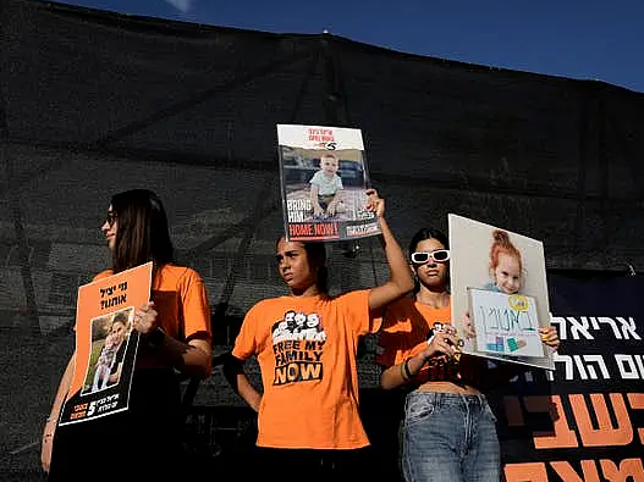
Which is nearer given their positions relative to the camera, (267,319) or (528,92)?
(267,319)

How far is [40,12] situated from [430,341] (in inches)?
79.3

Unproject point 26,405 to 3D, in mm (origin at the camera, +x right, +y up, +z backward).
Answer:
(-998, -557, -2160)

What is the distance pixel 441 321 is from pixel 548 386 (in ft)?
2.68

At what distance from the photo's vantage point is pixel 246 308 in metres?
2.51

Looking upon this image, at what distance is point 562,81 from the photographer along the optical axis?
3420 millimetres

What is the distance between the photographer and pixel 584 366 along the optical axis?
284 cm

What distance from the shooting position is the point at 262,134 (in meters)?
2.79

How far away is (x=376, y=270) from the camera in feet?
8.89

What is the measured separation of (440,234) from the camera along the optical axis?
245cm

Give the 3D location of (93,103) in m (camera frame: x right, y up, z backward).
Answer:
(-0.92, 0.56, -2.59)

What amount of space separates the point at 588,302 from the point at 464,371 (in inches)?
44.2

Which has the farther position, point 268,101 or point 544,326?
point 268,101

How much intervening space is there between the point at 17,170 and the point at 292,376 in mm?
1316

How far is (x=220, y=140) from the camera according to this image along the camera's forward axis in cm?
272

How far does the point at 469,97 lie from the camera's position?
321 cm

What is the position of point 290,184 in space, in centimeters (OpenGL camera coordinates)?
(-11, 19, -217)

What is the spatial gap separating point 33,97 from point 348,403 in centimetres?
170

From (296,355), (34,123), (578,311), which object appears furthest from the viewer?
(578,311)

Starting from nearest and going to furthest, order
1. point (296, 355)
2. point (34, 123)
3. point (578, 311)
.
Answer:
point (296, 355), point (34, 123), point (578, 311)

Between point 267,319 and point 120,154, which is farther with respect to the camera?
point 120,154

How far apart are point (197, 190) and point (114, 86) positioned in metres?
0.56

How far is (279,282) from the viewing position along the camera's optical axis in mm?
2571
